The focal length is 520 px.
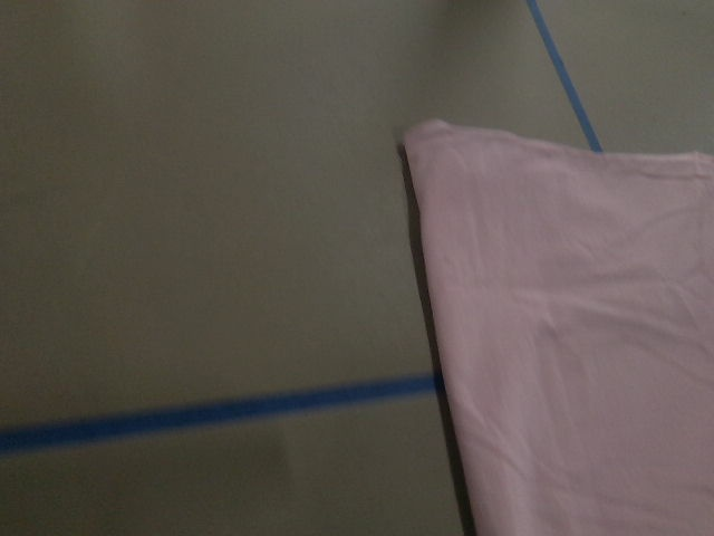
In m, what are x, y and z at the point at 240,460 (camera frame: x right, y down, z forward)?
(-0.049, 0.079, 0.217)

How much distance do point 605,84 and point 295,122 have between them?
0.26 metres

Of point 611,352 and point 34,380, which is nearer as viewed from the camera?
point 34,380

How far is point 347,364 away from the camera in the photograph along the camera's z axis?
24.7 centimetres

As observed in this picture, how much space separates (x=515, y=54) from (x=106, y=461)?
358 mm

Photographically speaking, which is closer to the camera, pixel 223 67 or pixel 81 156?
pixel 81 156

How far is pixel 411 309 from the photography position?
269mm

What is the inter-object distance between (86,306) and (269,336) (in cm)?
7.9

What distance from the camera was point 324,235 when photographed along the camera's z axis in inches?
10.58

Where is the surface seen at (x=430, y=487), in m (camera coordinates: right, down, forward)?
(0.033, 0.099, 0.238)

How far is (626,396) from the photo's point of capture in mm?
292

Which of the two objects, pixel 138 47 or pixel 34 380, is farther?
pixel 138 47

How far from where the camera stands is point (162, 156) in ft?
0.85

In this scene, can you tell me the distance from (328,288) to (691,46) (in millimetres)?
422

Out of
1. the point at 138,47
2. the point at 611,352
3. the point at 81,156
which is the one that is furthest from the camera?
the point at 611,352

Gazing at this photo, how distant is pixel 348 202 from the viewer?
0.920 ft

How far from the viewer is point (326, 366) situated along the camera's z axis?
24.3 centimetres

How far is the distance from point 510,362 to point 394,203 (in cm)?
10.6

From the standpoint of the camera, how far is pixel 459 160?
31.6 centimetres

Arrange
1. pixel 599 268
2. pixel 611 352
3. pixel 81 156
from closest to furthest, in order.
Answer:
1. pixel 81 156
2. pixel 611 352
3. pixel 599 268

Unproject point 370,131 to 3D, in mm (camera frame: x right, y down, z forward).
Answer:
(8, -82, 305)

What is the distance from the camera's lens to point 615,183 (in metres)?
0.35

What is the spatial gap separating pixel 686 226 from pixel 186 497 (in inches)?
14.04
